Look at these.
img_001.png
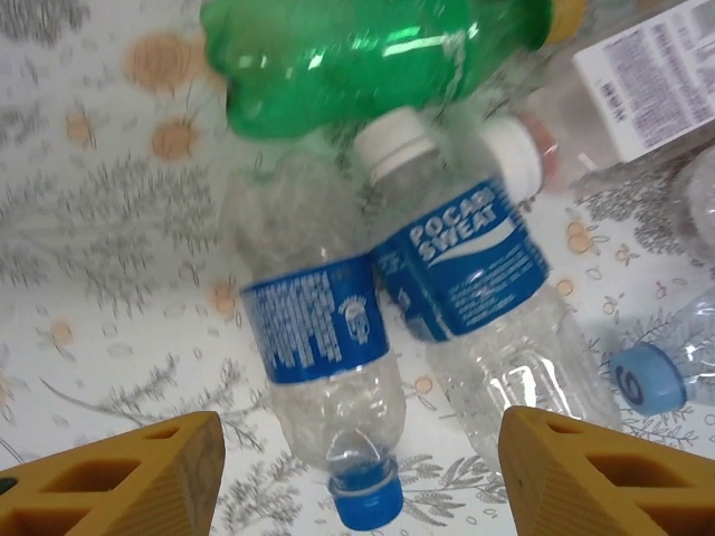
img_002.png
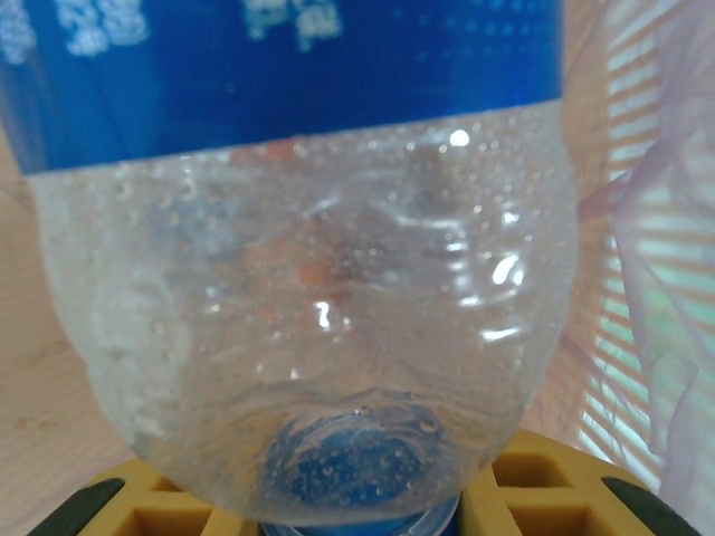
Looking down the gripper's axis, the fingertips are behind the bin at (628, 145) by 23 cm.
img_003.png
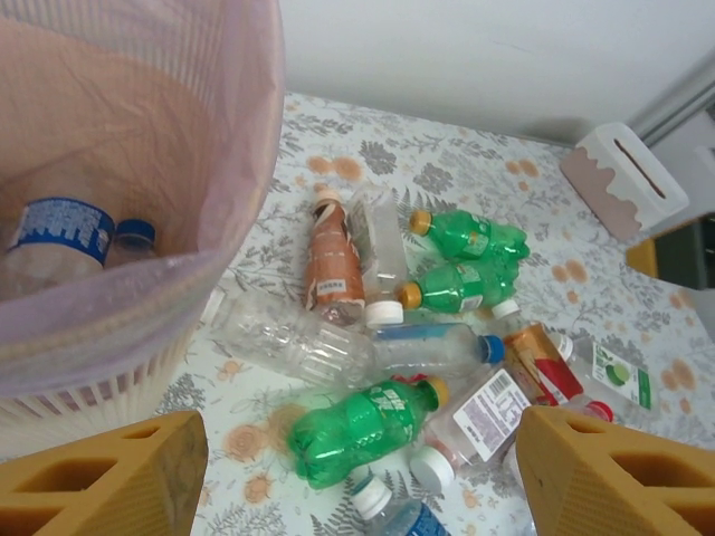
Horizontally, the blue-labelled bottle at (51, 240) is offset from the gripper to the left.
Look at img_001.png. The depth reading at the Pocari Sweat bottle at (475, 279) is 16 cm.
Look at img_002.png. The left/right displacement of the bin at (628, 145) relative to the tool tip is 18 cm to the right.
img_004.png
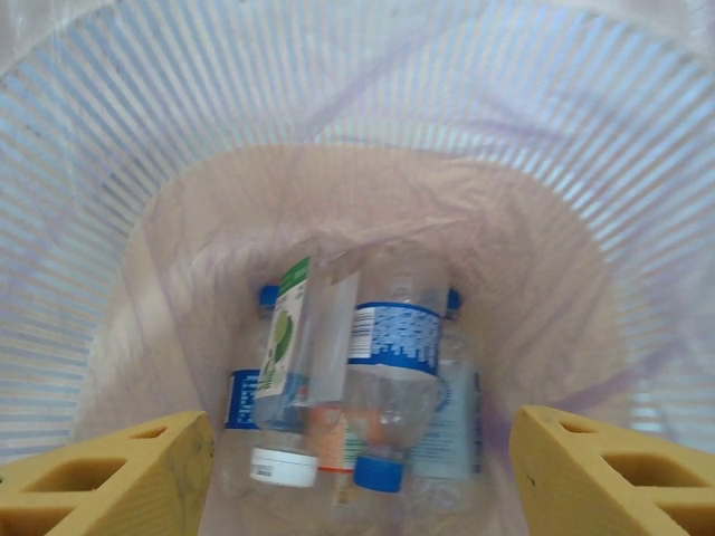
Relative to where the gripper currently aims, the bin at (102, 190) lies 11 cm to the left and 2 cm up.
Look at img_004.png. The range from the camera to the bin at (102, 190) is 18 cm.
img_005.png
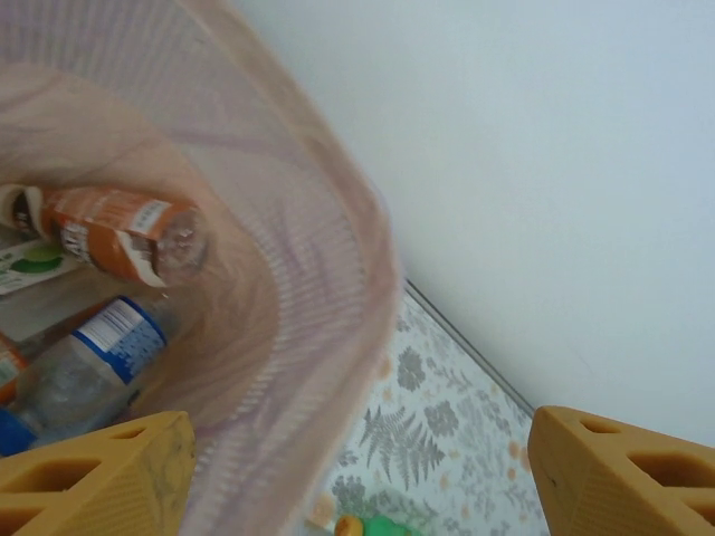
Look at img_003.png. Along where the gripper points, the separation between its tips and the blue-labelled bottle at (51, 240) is 20 cm.
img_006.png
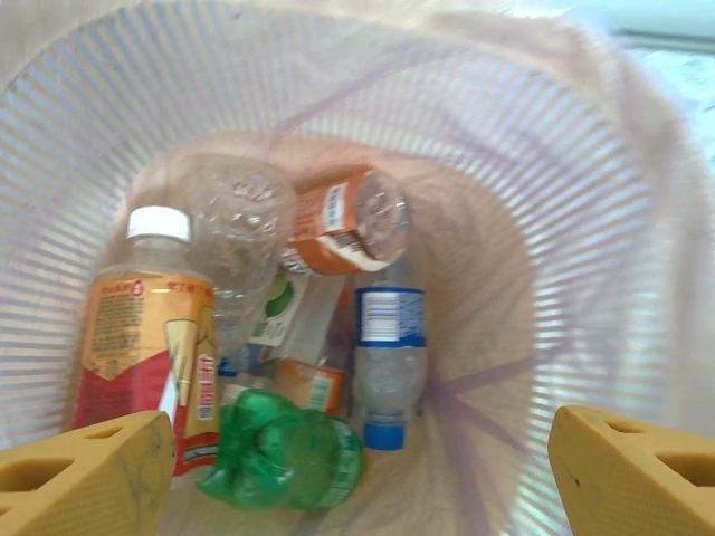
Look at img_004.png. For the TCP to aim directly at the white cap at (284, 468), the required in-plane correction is 4 cm to the left and 14 cm down.
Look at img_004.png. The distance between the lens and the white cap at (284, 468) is 25 cm.
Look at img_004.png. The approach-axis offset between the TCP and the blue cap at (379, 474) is 12 cm.
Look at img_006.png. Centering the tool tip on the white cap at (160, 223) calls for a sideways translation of 10 cm to the left.
